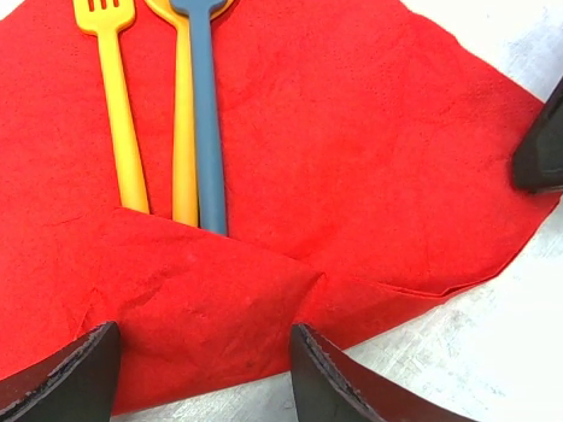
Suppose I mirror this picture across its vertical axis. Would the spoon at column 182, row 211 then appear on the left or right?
right
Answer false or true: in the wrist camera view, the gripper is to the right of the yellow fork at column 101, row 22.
true
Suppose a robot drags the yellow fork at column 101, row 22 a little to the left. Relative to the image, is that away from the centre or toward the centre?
away from the centre
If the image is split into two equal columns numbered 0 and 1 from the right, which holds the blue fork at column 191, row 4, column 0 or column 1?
column 1
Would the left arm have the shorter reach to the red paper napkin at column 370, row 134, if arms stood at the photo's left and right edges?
no
